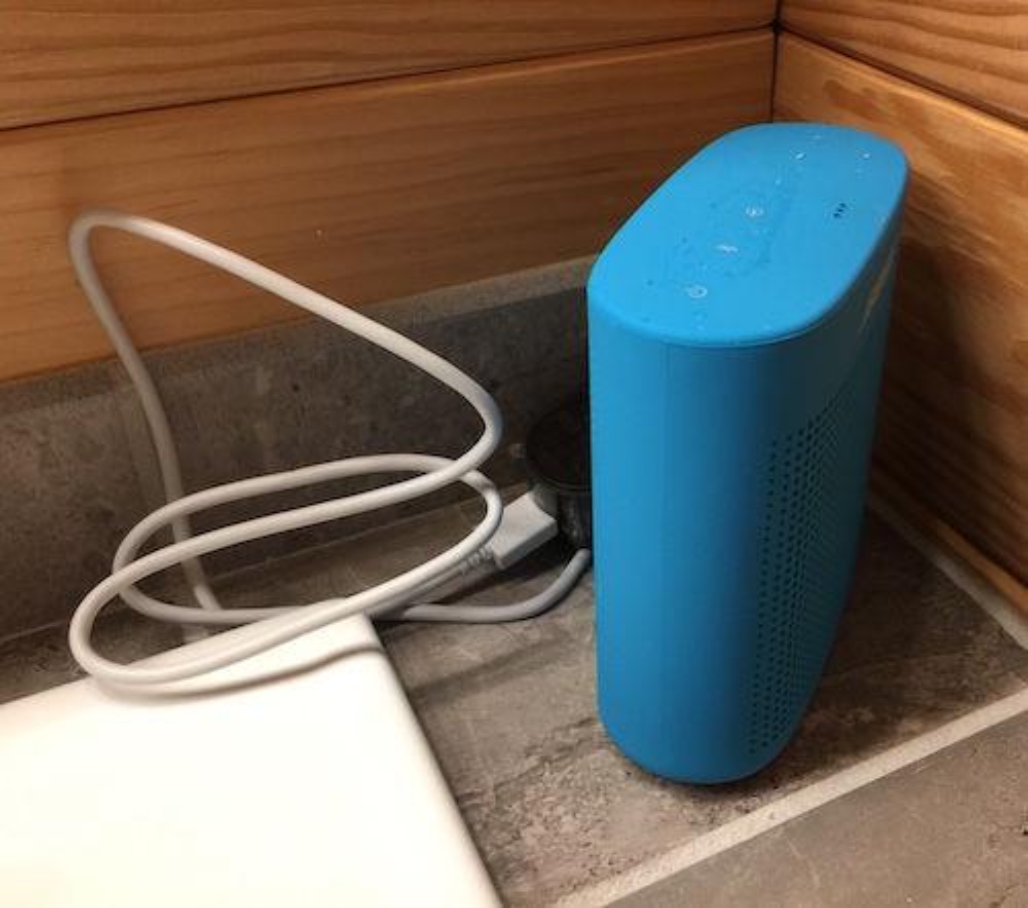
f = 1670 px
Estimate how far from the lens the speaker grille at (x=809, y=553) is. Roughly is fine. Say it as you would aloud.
Four hundred twenty-three millimetres
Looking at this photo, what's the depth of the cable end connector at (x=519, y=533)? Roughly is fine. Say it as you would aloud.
Five hundred nineteen millimetres
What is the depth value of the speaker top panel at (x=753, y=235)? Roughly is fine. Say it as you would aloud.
Four hundred two millimetres
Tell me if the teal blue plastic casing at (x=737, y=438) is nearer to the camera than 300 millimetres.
No
